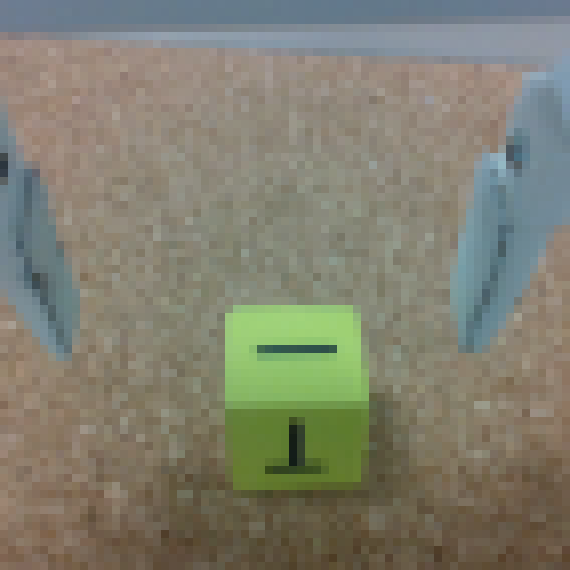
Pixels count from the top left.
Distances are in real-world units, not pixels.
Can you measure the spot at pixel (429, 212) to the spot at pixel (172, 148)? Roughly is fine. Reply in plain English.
Close to 10 cm.
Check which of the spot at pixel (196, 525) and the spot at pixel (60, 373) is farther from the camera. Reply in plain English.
The spot at pixel (60, 373) is further.
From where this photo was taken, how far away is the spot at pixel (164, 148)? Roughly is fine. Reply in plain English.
That's 33 cm.
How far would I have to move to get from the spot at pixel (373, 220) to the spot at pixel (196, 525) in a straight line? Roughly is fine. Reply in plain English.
Straight line: 13 cm.
